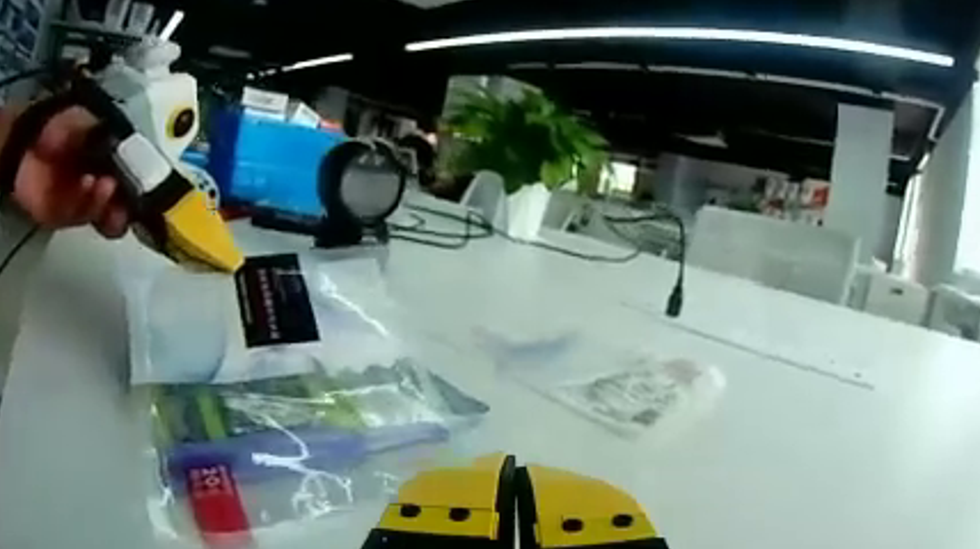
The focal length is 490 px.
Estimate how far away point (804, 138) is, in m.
4.91
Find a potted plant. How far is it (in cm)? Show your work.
Position in the image: (525, 140)
Edges: (463, 99), (557, 187)
Size in pixels = sqrt((557 - 463)^2 + (187 - 99)^2) = 129 px
True size: about 26.8 cm
Distance = focal length * true size / size in pixels = 490 * 26.8 / 129 = 101.8 cm
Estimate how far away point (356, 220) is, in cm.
45.3
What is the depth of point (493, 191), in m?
1.05
